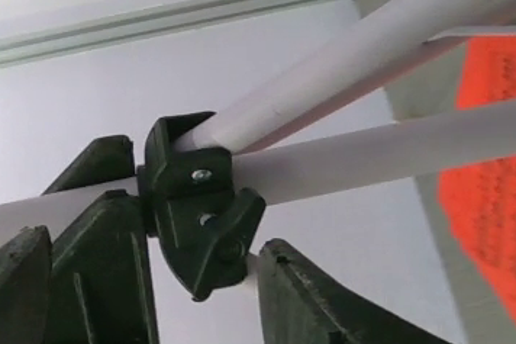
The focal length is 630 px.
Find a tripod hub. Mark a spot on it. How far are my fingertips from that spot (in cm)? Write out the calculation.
Where the fingertips would meet: at (151, 252), depth ≈ 14.9 cm
Tripod hub: at (202, 208), depth ≈ 19.3 cm
Ahead = object depth − fingertip depth = 19.3 − 14.9 = 4.4 cm
Right of the fingertips ≈ 1.5 cm
Down from the fingertips ≈ -0.9 cm
Total distance = √(ahead² + right² + down²) = √(4.4² + 1.5² + (-0.9)²) = 4.7 cm
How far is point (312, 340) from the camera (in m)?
0.098
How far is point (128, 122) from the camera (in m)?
0.848
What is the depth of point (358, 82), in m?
0.165
